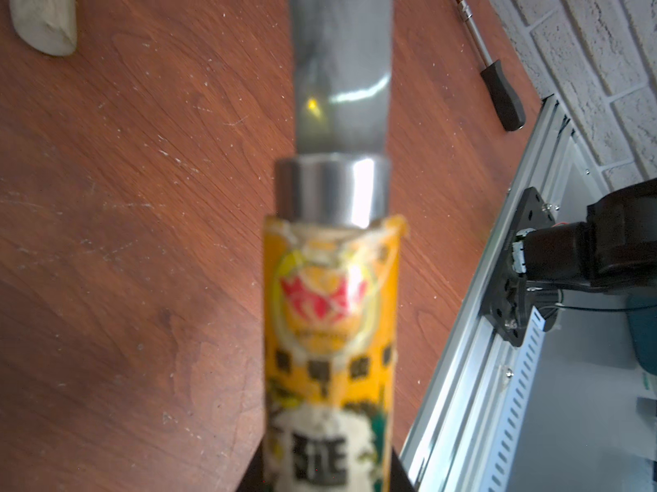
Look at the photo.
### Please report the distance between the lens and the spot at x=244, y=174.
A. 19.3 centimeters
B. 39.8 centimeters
A. 19.3 centimeters

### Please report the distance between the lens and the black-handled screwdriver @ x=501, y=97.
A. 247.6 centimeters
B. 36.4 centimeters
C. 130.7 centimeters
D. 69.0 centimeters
B. 36.4 centimeters

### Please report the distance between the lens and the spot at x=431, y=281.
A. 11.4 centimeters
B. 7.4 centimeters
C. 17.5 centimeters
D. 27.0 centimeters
D. 27.0 centimeters

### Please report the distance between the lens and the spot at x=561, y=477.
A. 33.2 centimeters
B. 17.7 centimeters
A. 33.2 centimeters

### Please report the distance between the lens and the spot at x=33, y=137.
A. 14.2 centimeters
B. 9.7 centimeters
A. 14.2 centimeters

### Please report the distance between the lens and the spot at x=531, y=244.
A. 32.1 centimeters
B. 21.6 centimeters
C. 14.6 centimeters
A. 32.1 centimeters

